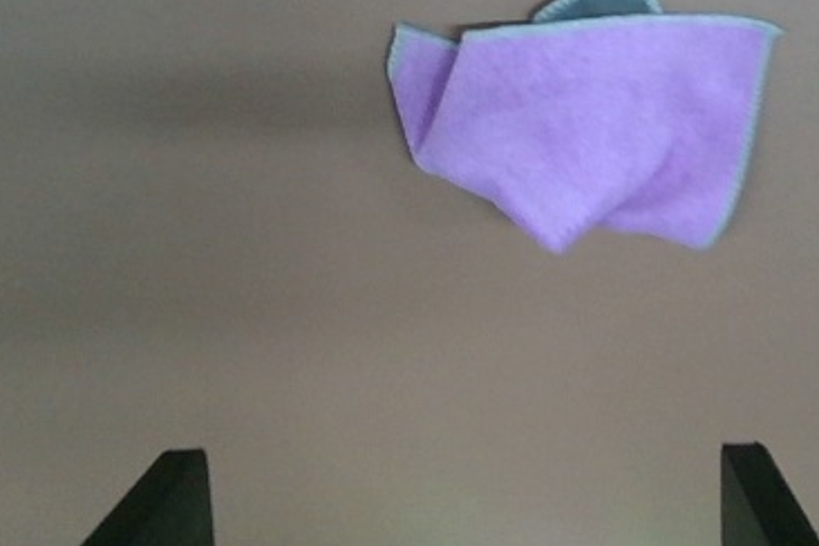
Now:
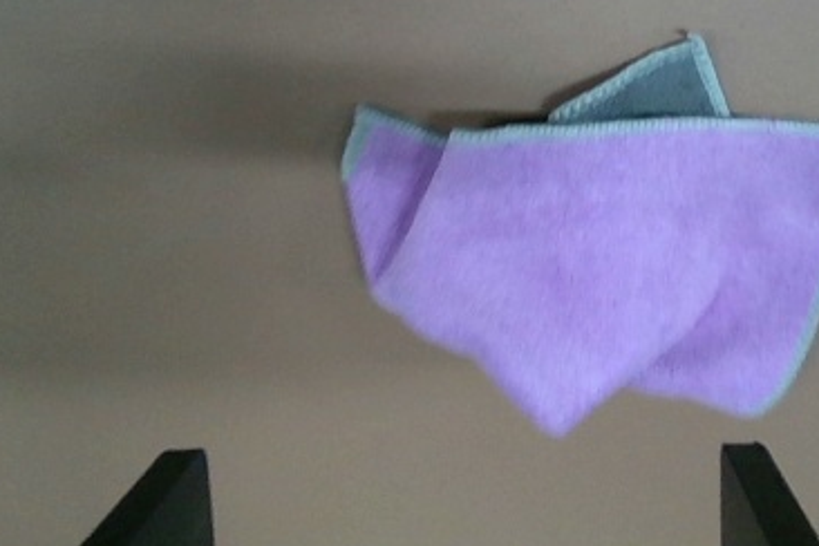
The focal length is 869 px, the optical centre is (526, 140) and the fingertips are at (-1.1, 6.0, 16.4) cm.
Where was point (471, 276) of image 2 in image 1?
[484, 137]
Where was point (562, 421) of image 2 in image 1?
[559, 241]
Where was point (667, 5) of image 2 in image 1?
out of view
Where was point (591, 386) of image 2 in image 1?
[578, 214]
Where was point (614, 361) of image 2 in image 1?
[593, 195]
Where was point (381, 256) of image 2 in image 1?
[420, 131]
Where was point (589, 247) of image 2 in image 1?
[568, 112]
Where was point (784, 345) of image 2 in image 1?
[722, 186]
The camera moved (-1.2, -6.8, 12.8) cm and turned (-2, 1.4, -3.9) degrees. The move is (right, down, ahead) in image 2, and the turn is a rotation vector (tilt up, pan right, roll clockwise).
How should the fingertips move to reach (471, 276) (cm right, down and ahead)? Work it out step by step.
In image 1: (484, 137)
Lens distortion: small
Corrected for the turn = (484, 137) rotated by (2, -1.4, 3.9) degrees = (464, 103)
Disparity in y = 103 - 276 = -173 px
Pixels from centre = 103 - 140 = -37 px
Depth = (focal length * move down - pixels from centre * move ahead) / disparity = (869 * (-6.8) - (-37) * 12.8) / (-173) = (-5909.2 - (-473.6)) / (-173) = -5435.6 / (-173) = 31.4 cm
Right of the camera = (x - centre x) * depth / focal length = (471 - 526) * 31.4 / 869 = -2.0 cm
Down from the camera = (y - centre y) * depth / focal length = (276 - 140) * 31.4 / 869 = 4.9 cm
From the fingertips = (right, down, depth) - fingertips = (-2.0, 4.9, 31.4) - (-1.1, 6.0, 16.4) = (-0.9, -1.1, 15.0) cm
Between the fingers? no
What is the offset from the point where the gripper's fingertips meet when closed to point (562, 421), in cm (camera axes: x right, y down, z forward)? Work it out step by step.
In image 1: (559, 241)
Lens distortion: small
Corrected for the turn = (559, 241) rotated by (2, -1.4, 3.9) degrees = (532, 212)
Disparity in y = 212 - 421 = -209 px
Pixels from centre = 212 - 140 = 72 px
Depth = (focal length * move down - pixels from centre * move ahead) / disparity = (869 * (-6.8) - 72 * 12.8) / (-209) = (-5909.2 - 921.6) / (-209) = -6830.8 / (-209) = 32.7 cm
Right of the camera = (x - centre x) * depth / focal length = (562 - 526) * 32.7 / 869 = 1.4 cm
Down from the camera = (y - centre y) * depth / focal length = (421 - 140) * 32.7 / 869 = 10.6 cm
From the fingertips = (right, down, depth) - fingertips = (1.4, 10.6, 32.7) - (-1.1, 6.0, 16.4) = (2.5, 4.6, 16.3) cm
Between the fingers? no
